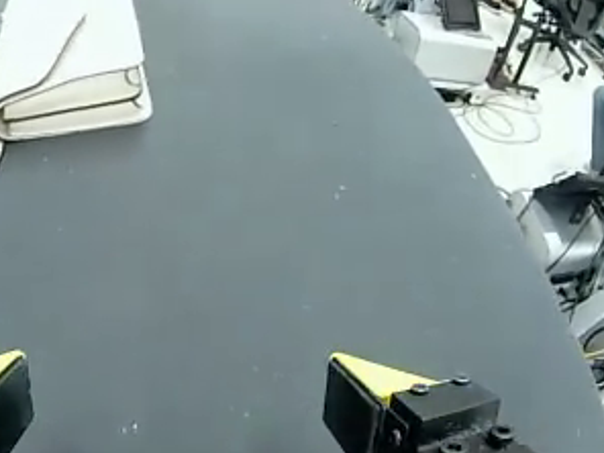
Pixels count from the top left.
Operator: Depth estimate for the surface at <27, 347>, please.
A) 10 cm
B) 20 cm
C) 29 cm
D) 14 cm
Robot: B
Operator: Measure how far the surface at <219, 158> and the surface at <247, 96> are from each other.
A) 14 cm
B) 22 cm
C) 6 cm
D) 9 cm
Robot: D
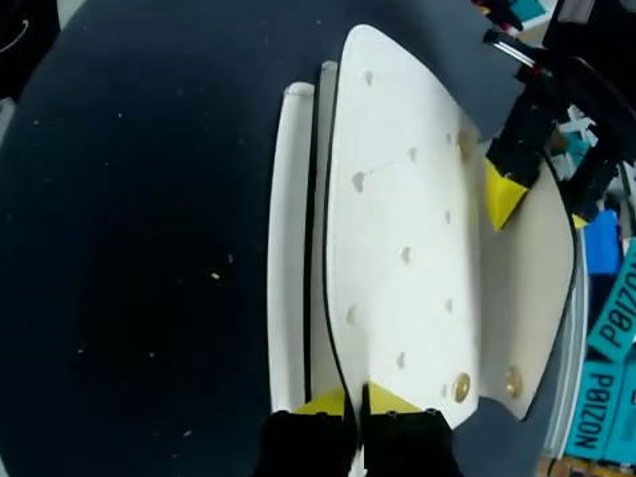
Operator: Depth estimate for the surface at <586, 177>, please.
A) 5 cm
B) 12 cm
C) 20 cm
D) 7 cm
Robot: B
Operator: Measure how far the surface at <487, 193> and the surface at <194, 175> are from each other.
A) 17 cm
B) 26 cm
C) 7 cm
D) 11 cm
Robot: A
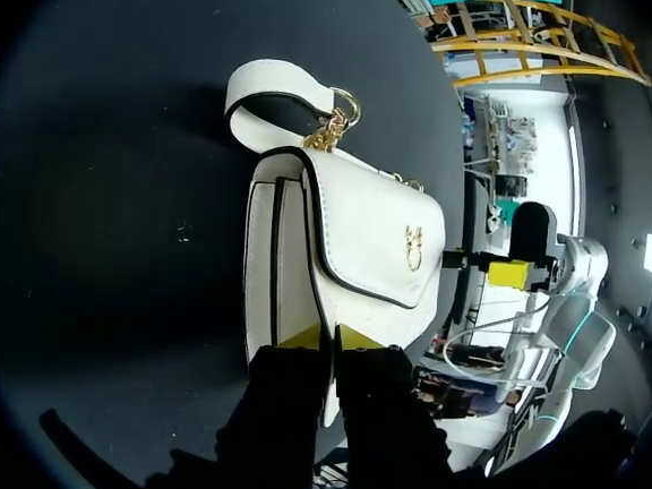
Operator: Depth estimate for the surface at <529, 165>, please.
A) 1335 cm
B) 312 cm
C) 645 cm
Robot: B
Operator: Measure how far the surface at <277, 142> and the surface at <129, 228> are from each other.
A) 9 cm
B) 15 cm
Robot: A
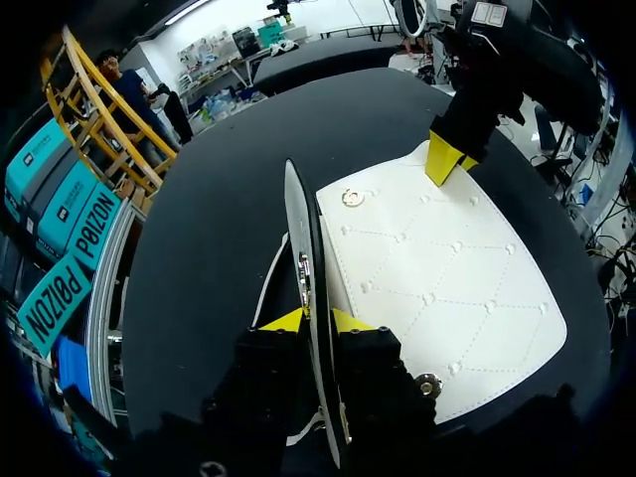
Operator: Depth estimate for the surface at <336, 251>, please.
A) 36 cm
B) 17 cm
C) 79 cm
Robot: B
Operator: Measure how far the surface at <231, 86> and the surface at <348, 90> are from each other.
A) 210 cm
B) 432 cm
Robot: B
